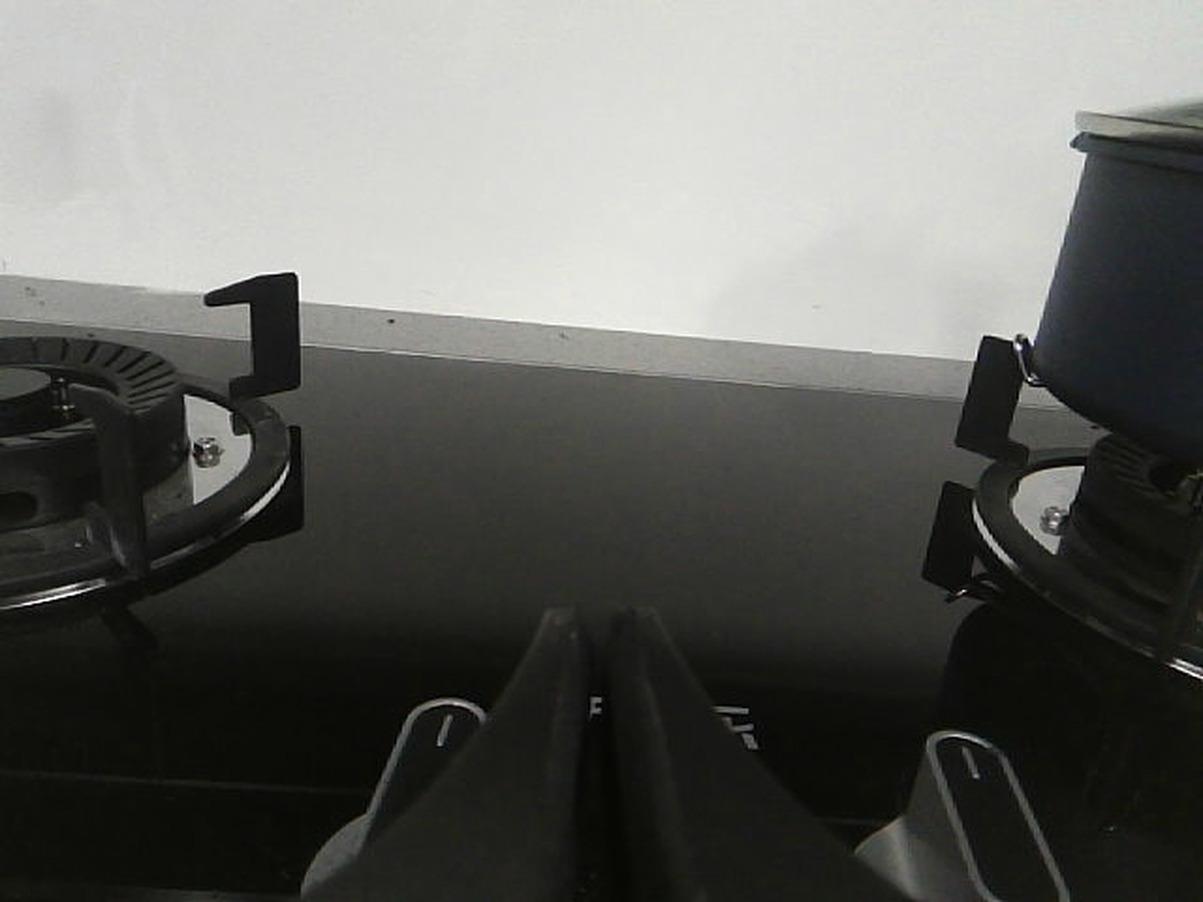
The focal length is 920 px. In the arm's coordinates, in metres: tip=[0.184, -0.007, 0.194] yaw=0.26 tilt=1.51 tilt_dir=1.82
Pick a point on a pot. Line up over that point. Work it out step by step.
Pot: pixel (1128, 282)
Where the gripper would land: below the image
Offset right in the image ≈ 0.158 m
Offset up in the image ≈ 0.175 m
Image right, in the arm's axes = (cos(yaw), sin(yaw)) = (cos(0.26), sin(0.26)) = (0.966, 0.257)
Image up, in the arm's axes = (-sin(yaw), cos(yaw)) = (-0.257, 0.966)
Move = offset right × image right + offset up × image up = 0.158 × (0.966, 0.257) + 0.175 × (-0.257, 0.966) = (0.108, 0.210) m
Target = tip + move = (0.184, -0.007) + (0.108, 0.210) = (0.292, 0.203) m
Length of the move = √(0.108² + 0.210²) = 0.236 m
Lined up before moving (within 0.02 m)? 0.236 ≥ 0.02, so no
